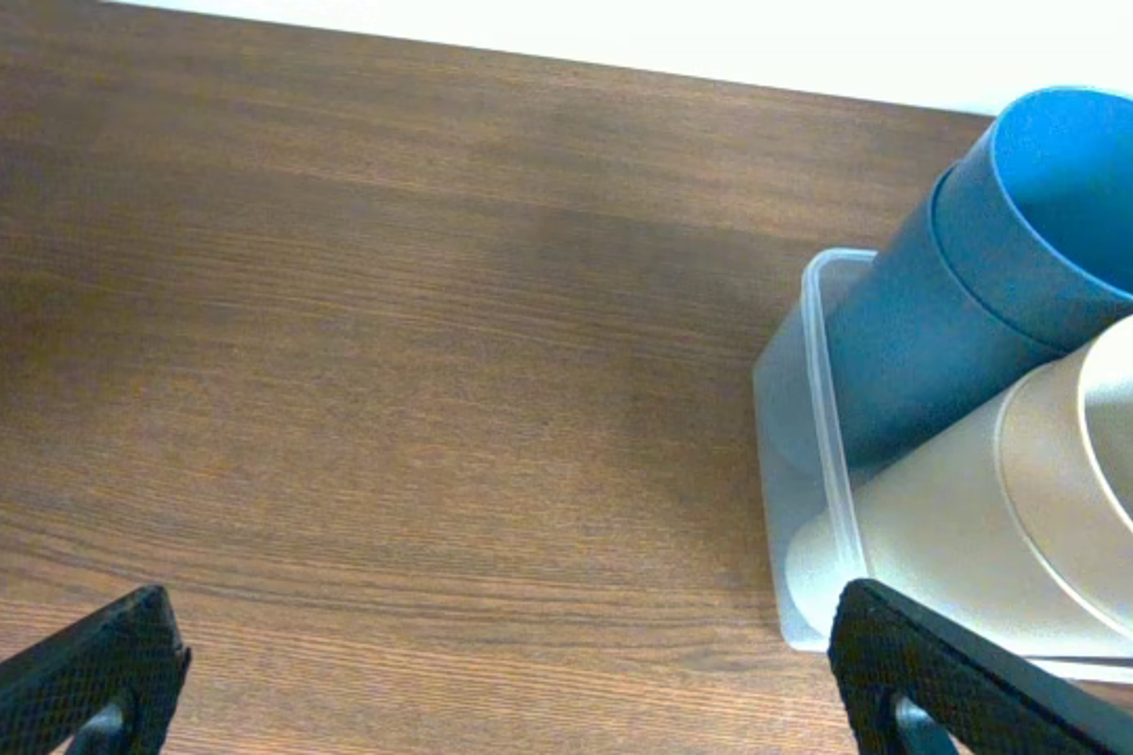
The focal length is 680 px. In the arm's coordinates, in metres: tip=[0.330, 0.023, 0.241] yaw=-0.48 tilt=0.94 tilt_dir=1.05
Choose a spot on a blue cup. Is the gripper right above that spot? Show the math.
Blue cup: pixel (1060, 200)
Going straight down, the gripper lands at: (475, 700)
Error right in the picture ≈ 0.213 m
Error up in the picture ≈ 0.166 m
Picture right, in the arm's axes = (cos(yaw), sin(yaw)) = (cos(-0.48), sin(-0.48)) = (0.887, -0.462)
Picture up, in the arm's axes = (-sin(yaw), cos(yaw)) = (0.462, 0.887)
Move = error right × picture right + error up × picture up = 0.213 × (0.887, -0.462) + 0.166 × (0.462, 0.887) = (0.266, 0.049) m
New position = tip + move = (0.330, 0.023) + (0.266, 0.049) = (0.596, 0.072) m
Distance to move = √(0.266² + 0.049²) = 0.270 m
Lined up (within 0.02 m)? 0.270 ≥ 0.02, so no
